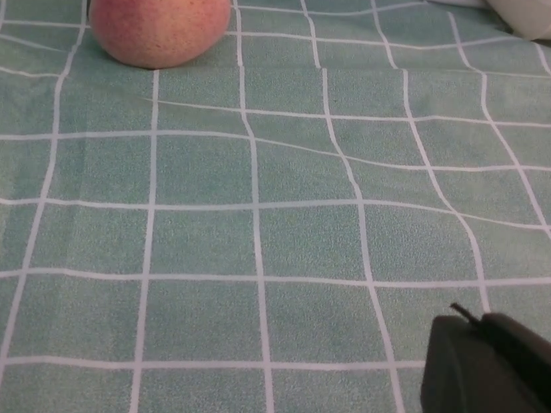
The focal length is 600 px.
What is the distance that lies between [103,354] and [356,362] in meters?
0.093

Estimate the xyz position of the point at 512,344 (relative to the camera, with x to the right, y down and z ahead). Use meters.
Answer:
(0.039, 0.023, 0.102)

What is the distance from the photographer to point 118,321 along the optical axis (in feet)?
0.734

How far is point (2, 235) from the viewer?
24.1 cm

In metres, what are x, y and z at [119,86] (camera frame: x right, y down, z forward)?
(-0.083, -0.064, 0.315)

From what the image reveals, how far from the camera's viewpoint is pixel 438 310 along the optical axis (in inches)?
9.91

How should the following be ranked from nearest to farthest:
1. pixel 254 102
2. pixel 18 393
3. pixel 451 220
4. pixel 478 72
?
pixel 18 393 → pixel 451 220 → pixel 254 102 → pixel 478 72

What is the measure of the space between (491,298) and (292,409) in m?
0.103

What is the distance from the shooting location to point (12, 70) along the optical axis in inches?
12.08

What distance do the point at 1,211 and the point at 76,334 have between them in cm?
6.9

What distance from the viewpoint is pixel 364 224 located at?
0.275 m

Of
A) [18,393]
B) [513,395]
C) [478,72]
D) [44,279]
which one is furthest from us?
[478,72]

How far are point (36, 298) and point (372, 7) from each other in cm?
30.3

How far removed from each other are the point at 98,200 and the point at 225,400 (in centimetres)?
10.5

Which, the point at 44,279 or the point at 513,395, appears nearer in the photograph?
the point at 513,395

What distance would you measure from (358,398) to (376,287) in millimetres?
51

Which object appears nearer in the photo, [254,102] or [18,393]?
[18,393]

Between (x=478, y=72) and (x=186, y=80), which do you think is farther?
(x=478, y=72)

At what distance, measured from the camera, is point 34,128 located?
283 mm

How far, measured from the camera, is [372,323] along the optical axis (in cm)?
24.2

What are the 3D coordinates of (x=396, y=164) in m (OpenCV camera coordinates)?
(0.062, -0.021, 0.313)

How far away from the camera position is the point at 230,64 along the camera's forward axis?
13.76 inches

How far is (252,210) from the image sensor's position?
271 mm
